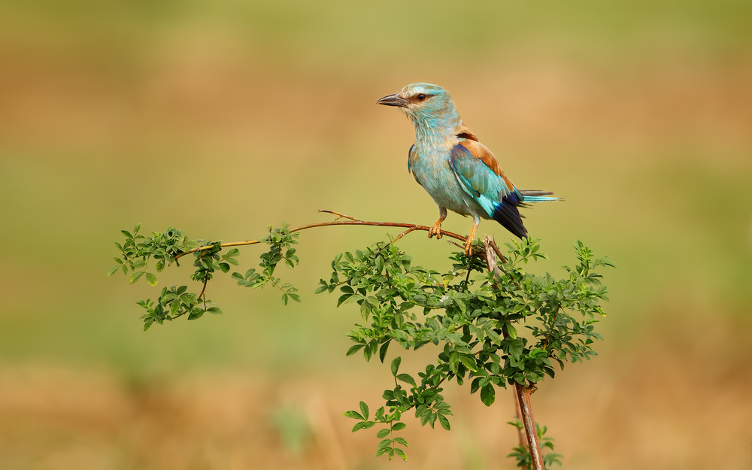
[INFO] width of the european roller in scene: 0.10 metres
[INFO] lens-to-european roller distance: 1.34 metres
